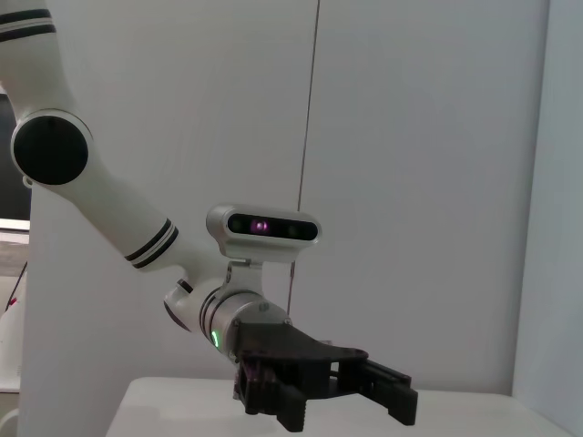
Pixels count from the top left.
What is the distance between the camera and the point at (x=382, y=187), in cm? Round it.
86cm.
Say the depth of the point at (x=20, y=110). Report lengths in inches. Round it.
17in.
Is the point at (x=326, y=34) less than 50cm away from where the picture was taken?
No.
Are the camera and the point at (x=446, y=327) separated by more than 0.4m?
Yes.
